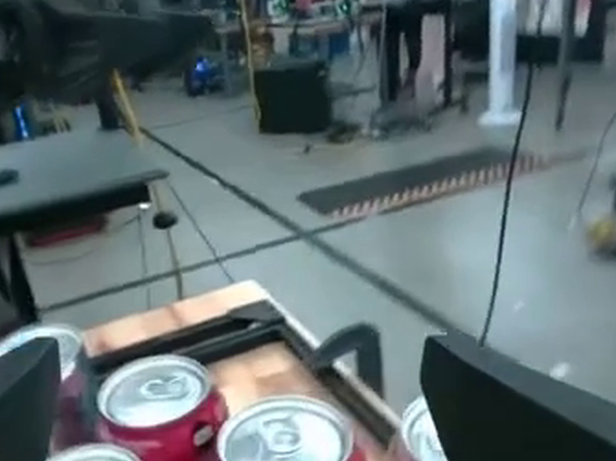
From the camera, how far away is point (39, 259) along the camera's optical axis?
122.23 inches

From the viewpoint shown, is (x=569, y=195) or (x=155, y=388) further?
(x=569, y=195)

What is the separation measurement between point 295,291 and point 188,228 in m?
0.987

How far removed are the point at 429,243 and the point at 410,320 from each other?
2.335 ft

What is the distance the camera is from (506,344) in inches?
85.56

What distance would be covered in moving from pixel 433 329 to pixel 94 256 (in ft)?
5.868

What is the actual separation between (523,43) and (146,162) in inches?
168.38

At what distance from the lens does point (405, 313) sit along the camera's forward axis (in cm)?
238.9

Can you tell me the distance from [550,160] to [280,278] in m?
2.075

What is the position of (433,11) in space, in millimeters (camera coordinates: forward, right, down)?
(4876, 914, -1662)

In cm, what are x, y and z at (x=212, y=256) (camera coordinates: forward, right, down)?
(294.1, -48.2, 12.8)

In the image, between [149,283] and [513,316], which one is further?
[149,283]

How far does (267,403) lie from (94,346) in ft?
1.993

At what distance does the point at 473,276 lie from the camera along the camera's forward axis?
2.636 meters

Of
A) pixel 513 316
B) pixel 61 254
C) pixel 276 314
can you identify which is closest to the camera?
pixel 276 314

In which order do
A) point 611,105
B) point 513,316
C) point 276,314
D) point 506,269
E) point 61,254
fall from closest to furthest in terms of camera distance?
point 276,314
point 513,316
point 506,269
point 61,254
point 611,105

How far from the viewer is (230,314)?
82.7 cm

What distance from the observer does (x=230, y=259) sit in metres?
2.922

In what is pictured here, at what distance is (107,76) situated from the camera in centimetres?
32.8

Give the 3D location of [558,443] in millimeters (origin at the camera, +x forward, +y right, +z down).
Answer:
(79, 30, 26)

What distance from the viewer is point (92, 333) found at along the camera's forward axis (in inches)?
32.67

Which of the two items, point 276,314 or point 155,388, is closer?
point 155,388

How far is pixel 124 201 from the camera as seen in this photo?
1090mm
